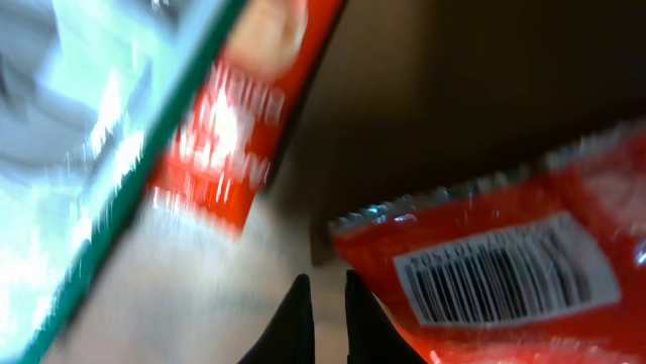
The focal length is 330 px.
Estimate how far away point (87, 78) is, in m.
0.066
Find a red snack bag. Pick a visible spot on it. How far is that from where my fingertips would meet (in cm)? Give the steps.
Where the fingertips would meet: pixel (319, 301), depth ≈ 9.5 cm
Red snack bag: pixel (216, 165), depth ≈ 8.2 cm
Ahead = object depth − fingertip depth = 8.2 − 9.5 = -1.3 cm
Right of the fingertips ≈ -2.6 cm
Down from the fingertips ≈ -3.9 cm
Distance = √(ahead² + right² + down²) = √((-1.3)² + (-2.6)² + (-3.9)²) = 4.9 cm
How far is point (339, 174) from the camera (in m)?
0.096
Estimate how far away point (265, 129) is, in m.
0.080
